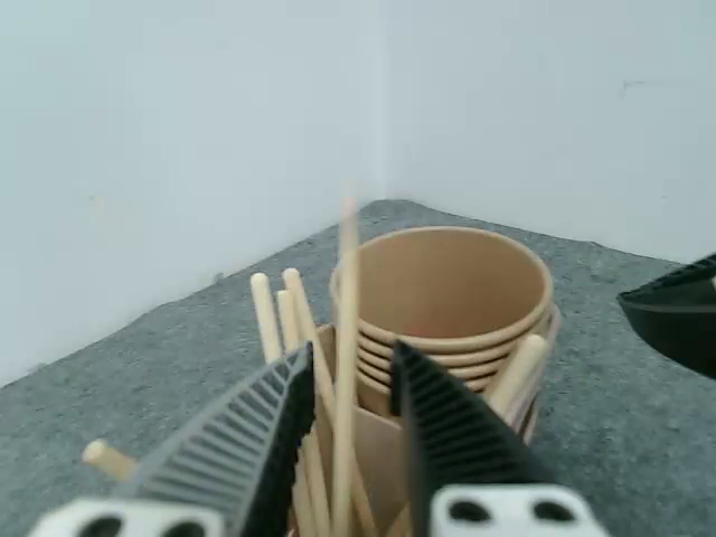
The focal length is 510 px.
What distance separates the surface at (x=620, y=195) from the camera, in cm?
about 57.3 cm

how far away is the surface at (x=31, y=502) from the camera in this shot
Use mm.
about 337 mm

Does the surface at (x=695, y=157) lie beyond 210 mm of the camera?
yes

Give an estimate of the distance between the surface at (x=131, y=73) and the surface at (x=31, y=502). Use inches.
about 13.7 in

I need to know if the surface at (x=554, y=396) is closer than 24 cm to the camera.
no

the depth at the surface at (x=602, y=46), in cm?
about 52.4 cm

